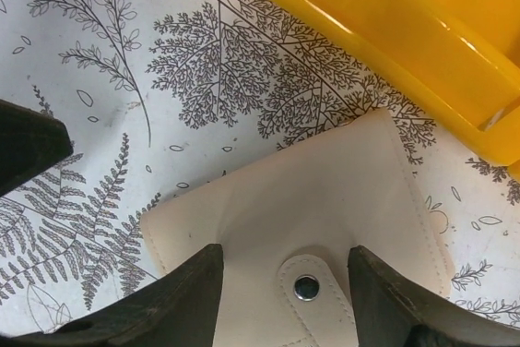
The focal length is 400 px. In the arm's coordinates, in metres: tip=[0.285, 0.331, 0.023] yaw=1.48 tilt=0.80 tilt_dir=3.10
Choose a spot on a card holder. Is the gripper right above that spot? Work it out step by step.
Card holder: at (299, 210)
Going straight down, the gripper lands at: (285, 254)
Error right in the picture ≈ 0.006 m
Error up in the picture ≈ 0.016 m
Picture right, in the arm's axes = (cos(yaw), sin(yaw)) = (cos(1.48), sin(1.48)) = (0.091, 0.996)
Picture up, in the arm's axes = (-sin(yaw), cos(yaw)) = (-0.996, 0.091)
Move = error right × picture right + error up × picture up = 0.006 × (0.091, 0.996) + 0.016 × (-0.996, 0.091) = (-0.015, 0.007) m
New position = tip + move = (0.285, 0.331) + (-0.015, 0.007) = (0.270, 0.338) m
Length of the move = √((-0.015)² + 0.007²) = 0.017 m
Lined up (within 0.02 m)? 0.017 < 0.02, so yes
